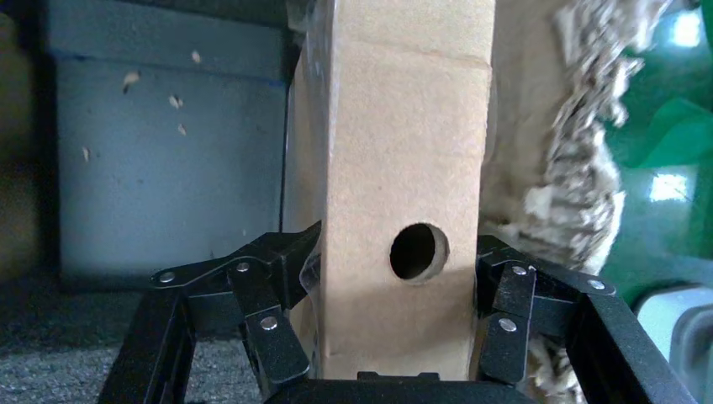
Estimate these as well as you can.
checking depth order, the spot at [630, 171] or the spot at [18, 66] nearer the camera?
The spot at [18, 66]
Say which is more distant from the camera: the spot at [240, 33] or the spot at [393, 103].
The spot at [240, 33]
Ranking the spot at [124, 27] and the spot at [631, 342] by distance from the camera, which comes out farther?
The spot at [124, 27]
What depth does the camera see the spot at [92, 45] at?
Roughly 26.9 cm
How far is the spot at [630, 171] to the spot at [124, 27]?
Roughly 57.8 cm
